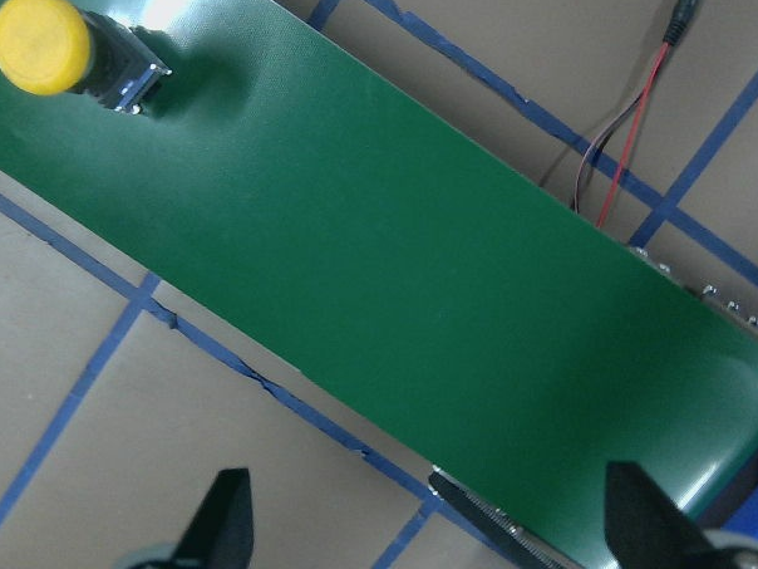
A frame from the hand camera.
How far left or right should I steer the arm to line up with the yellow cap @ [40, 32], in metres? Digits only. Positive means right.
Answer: -0.156
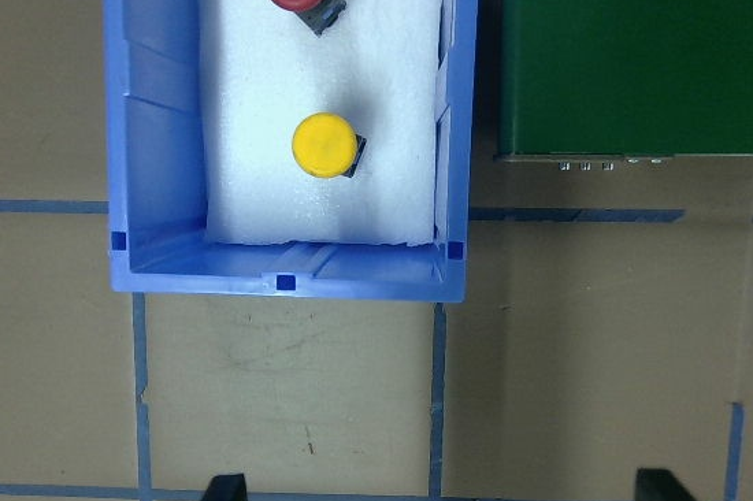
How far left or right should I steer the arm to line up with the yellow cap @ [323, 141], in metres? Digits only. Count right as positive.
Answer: -0.052
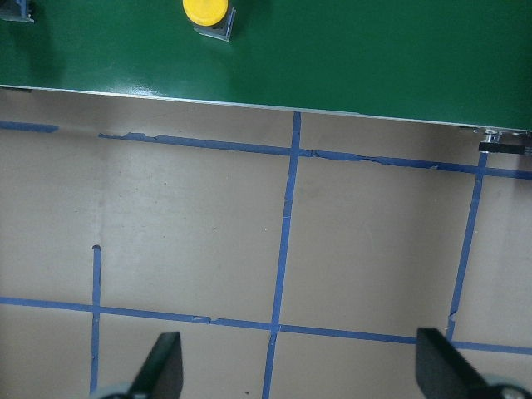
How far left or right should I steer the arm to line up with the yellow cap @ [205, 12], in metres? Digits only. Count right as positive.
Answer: -0.069
